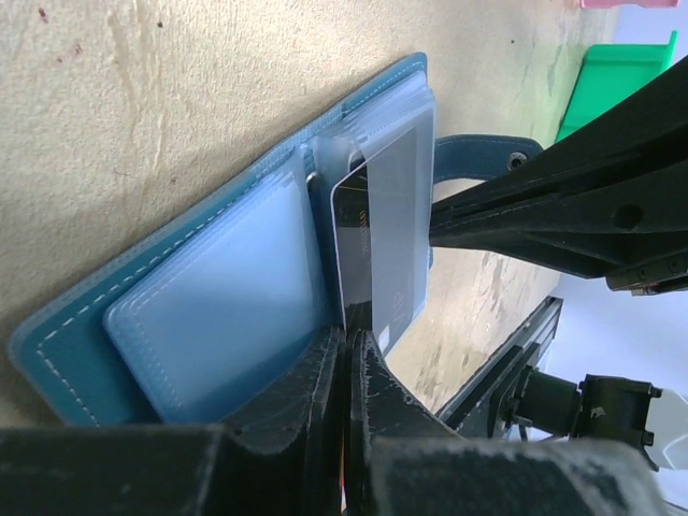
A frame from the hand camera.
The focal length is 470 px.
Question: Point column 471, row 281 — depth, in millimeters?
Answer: Approximately 314 millimeters.

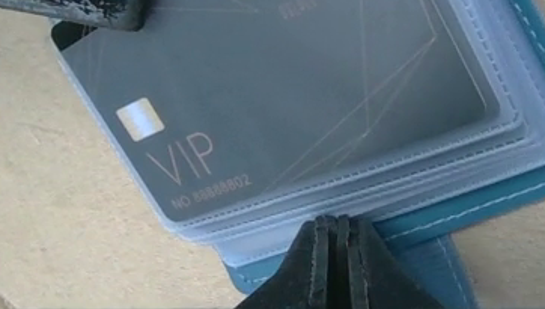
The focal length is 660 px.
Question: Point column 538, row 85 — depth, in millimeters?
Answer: Approximately 120 millimeters.

